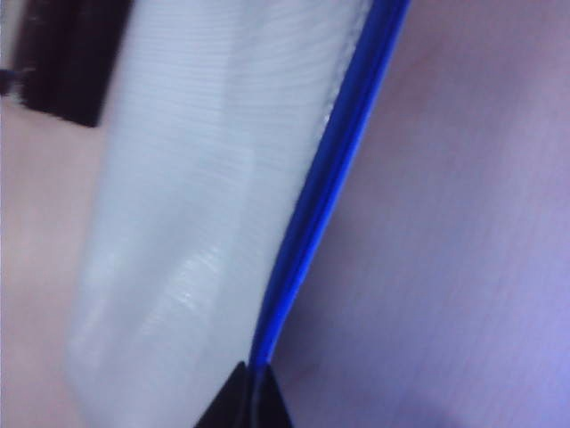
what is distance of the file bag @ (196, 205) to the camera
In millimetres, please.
234 millimetres
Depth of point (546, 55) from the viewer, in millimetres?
139 millimetres
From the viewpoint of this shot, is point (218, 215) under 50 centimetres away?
Yes
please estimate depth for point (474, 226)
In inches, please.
6.0 inches
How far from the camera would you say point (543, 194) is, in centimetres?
14.0 centimetres
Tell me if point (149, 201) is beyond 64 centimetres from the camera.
No
